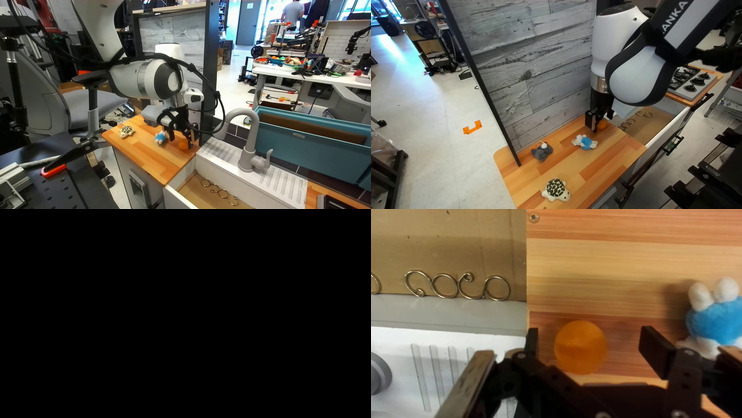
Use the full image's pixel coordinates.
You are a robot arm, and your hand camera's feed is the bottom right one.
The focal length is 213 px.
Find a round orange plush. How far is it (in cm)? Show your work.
Location: (581, 347)
Edges: (580, 320), (580, 374)
Apparent size = 374 - 320 = 54 px
Real size ≈ 5.1 cm
Distance = focal length × real size / apparent size = 213 × 5.1 / 54 = 20.1 cm
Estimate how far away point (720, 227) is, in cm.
16.9
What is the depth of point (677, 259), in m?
0.179
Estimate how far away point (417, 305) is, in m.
0.274
